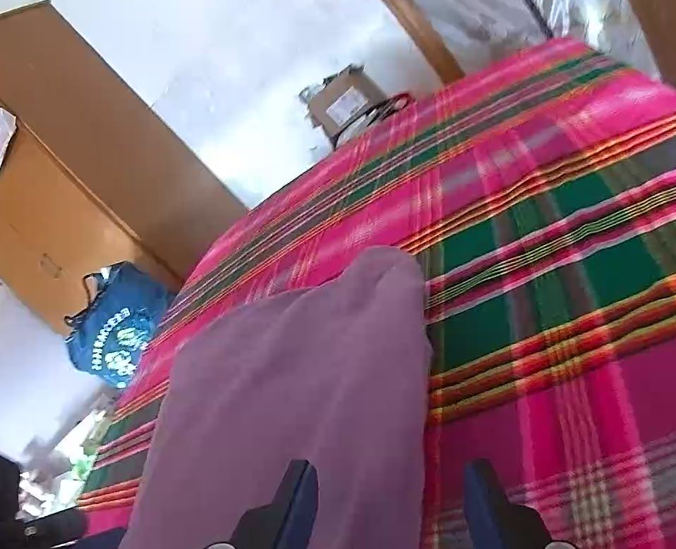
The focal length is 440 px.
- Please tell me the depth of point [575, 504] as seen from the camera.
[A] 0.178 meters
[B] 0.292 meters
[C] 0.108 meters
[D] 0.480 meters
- C
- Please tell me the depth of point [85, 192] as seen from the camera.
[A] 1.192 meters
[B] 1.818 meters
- A
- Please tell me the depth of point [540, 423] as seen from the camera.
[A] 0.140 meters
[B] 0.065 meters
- A
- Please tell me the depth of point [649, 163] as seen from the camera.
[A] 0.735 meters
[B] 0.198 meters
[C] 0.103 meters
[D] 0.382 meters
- B
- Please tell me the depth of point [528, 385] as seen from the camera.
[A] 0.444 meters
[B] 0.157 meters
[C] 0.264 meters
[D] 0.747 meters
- B
